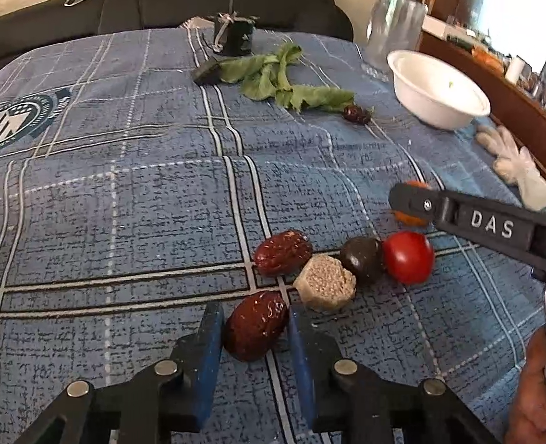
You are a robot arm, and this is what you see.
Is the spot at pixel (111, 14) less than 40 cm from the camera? No.
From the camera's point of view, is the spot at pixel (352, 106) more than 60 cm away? No.
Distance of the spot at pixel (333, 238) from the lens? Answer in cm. 17.0 cm.
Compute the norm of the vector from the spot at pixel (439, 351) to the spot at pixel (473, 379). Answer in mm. Roughly 31 mm.
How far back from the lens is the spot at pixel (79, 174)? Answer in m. Estimated at 0.150 m.
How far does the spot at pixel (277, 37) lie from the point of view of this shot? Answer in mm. About 450 mm.
